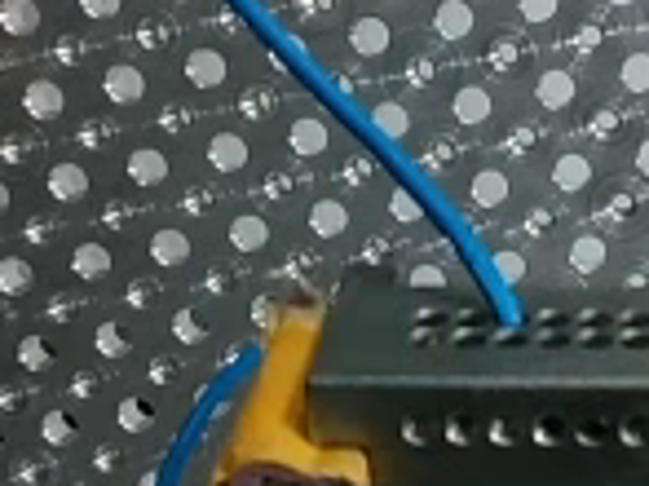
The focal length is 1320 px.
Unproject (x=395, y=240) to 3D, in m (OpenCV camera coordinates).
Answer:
(0.017, -0.001, 0.323)

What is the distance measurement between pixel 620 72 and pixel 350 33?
64 mm

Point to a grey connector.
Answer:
[549,377]

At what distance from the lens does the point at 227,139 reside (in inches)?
12.87

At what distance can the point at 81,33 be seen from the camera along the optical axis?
1.080ft

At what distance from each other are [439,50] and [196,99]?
0.060 metres

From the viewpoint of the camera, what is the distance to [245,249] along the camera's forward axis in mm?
332

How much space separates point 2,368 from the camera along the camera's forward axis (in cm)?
35.4

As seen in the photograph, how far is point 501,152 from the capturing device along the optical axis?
0.313m

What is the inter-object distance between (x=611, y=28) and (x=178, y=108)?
0.105 meters

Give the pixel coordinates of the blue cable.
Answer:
(280, 41)

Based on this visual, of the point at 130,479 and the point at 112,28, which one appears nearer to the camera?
the point at 112,28

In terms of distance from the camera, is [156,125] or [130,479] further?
[130,479]

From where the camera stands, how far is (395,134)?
0.318 meters

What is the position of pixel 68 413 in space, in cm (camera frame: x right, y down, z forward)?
(-6.4, 4.4, 35.3)

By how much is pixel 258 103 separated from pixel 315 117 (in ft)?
0.046

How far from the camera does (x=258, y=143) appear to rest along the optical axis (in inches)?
12.81

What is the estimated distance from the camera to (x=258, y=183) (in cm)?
32.8
